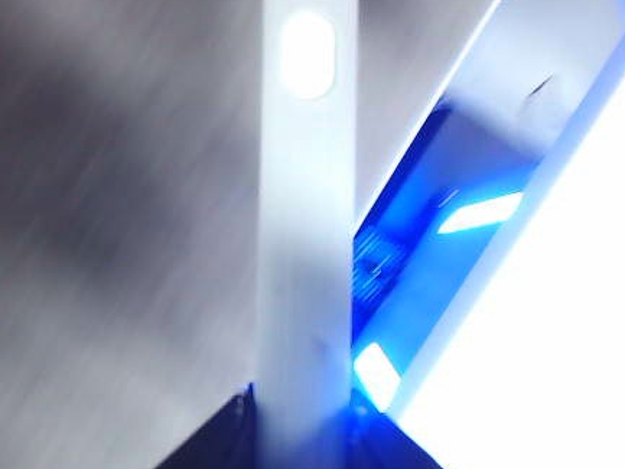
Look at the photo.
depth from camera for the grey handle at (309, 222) 0.113 m
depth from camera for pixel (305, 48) 0.114 m
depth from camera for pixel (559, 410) 0.255 m
